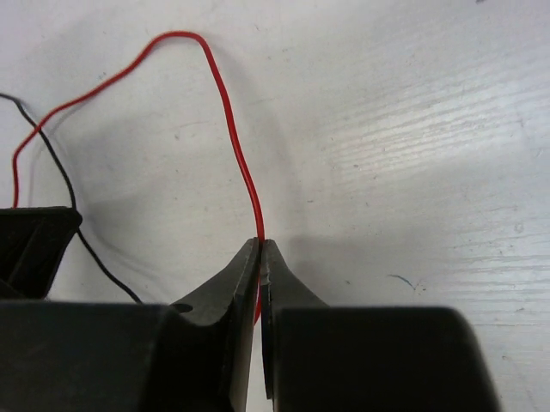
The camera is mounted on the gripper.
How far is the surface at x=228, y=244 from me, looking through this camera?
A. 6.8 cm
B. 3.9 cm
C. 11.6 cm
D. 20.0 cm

D.

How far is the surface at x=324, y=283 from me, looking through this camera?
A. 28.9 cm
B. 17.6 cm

B.

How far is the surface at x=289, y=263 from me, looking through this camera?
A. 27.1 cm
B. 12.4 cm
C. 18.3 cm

C.

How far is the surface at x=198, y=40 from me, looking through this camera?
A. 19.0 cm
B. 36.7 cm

A.

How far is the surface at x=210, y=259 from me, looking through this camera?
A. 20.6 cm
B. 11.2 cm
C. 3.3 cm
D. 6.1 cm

A.

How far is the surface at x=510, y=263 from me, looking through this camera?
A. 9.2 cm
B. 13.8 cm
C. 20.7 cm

B.

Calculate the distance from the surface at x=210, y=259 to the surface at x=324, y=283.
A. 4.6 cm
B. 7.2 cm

B.

